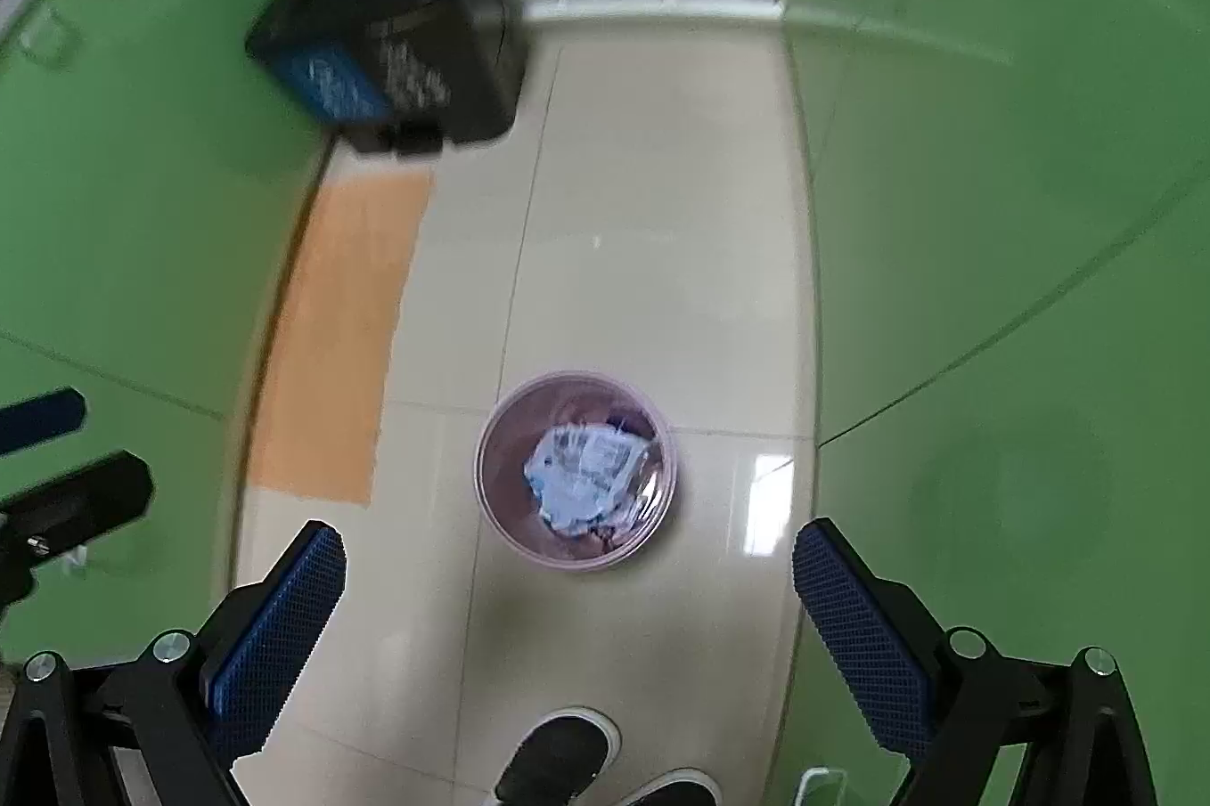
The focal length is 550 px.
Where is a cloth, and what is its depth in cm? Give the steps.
Position in the image: (582, 471)
Edge pixels: (571, 536), (593, 424)
Span in pixels = √((593 - 571)² + (536 - 424)²) = 114 px
True span ≈ 13.9 cm
Depth = focal length × true span / span in pixels = 550 × 13.9 / 114 = 67.1 cm
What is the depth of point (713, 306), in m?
0.784
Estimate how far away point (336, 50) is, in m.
0.689
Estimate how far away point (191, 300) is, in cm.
71.4
